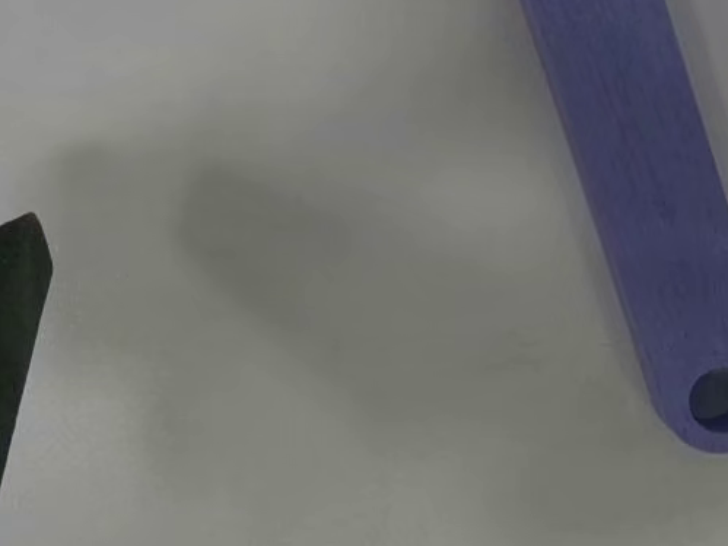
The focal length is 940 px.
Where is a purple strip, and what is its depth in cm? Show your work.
Pixel: (639, 161)
Opposite edges: (580, 179), (708, 138)
Size in the image = sqrt((708 - 580)**2 + (179 - 138)**2) = 134 px
Actual size ~ 1.9 cm
Distance = focal length * actual size / size in the image = 940 * 1.9 / 134 = 13.3 cm
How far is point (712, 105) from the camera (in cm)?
14.0
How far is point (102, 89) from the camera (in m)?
0.144
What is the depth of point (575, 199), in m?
0.143
